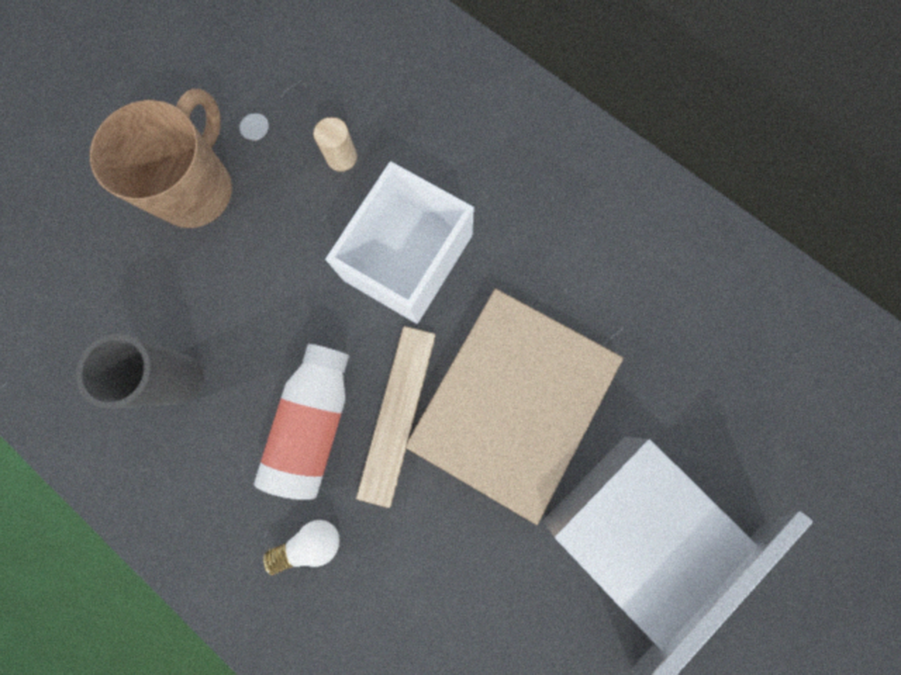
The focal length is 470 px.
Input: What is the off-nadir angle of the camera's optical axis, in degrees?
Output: 9
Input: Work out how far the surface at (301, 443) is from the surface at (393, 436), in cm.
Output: 6.6
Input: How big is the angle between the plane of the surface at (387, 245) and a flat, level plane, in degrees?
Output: 0
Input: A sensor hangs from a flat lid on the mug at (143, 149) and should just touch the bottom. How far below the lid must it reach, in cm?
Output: 5.6
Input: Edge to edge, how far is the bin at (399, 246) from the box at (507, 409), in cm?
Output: 3.9
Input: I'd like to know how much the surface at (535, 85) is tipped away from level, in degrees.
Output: 0
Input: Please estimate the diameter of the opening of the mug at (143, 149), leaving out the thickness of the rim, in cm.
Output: 7.3
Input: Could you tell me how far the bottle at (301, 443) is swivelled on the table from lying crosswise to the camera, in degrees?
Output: 75
